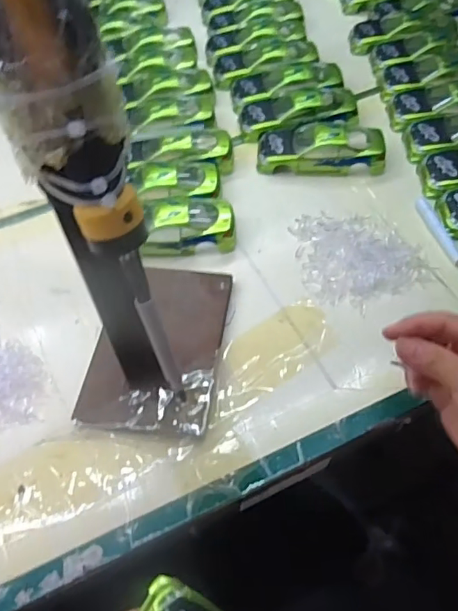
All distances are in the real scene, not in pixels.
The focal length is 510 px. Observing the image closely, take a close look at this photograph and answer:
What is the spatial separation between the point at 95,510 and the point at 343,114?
443mm

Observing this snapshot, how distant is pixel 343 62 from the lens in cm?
63.6

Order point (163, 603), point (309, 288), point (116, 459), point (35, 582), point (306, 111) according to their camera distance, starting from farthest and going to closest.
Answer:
point (306, 111), point (309, 288), point (116, 459), point (35, 582), point (163, 603)

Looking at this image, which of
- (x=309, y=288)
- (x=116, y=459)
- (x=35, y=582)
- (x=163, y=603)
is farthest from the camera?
(x=309, y=288)

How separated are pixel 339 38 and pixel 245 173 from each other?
0.273m

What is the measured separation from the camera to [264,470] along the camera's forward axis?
363 mm

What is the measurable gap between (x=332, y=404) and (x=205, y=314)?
125 millimetres

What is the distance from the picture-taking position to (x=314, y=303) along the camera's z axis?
0.441 meters

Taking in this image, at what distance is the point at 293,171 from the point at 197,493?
1.092 feet

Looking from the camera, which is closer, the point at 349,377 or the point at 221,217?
the point at 349,377

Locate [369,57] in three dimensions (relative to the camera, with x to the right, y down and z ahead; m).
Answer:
(0.172, -0.305, 0.628)

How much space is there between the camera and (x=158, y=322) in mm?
266

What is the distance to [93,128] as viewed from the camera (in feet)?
0.622

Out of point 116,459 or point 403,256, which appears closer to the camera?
point 116,459

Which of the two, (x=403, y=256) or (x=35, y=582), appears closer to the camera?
(x=35, y=582)

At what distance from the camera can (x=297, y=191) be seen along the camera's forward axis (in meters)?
0.513

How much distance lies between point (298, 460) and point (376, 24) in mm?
547

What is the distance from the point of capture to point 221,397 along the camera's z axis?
15.30 inches

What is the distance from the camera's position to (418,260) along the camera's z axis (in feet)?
1.497

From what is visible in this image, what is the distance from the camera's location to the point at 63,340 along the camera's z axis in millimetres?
431

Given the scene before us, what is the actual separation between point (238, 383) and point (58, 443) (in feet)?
0.469

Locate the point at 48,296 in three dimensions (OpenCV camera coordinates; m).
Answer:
(-0.164, -0.008, 0.460)

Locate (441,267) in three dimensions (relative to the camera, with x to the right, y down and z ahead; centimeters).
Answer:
(18.6, -3.4, 45.0)
